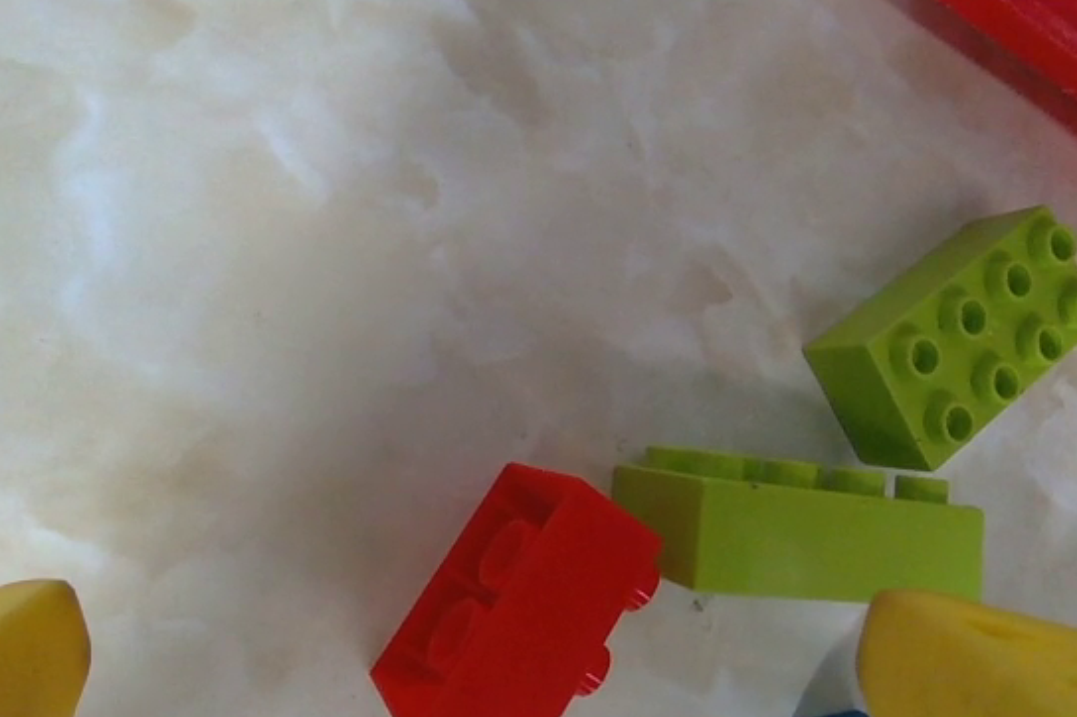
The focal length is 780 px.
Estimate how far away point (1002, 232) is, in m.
0.17
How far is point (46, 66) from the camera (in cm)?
13.3
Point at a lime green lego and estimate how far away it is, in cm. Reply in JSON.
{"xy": [961, 333], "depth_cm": 16.0}
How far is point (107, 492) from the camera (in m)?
0.13
